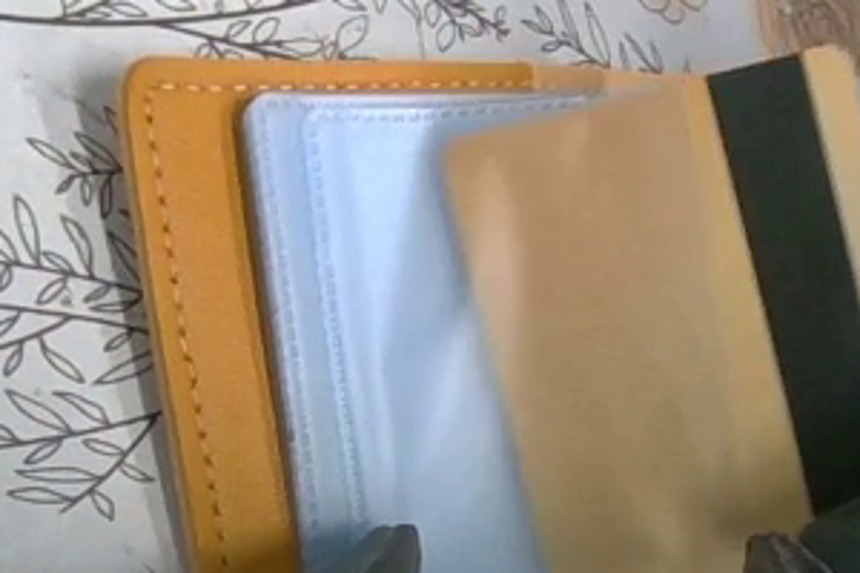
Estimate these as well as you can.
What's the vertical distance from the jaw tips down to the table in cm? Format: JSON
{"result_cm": 2.4}
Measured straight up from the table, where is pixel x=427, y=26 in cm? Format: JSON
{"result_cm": 0.0}
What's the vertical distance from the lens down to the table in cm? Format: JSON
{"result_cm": 13.7}
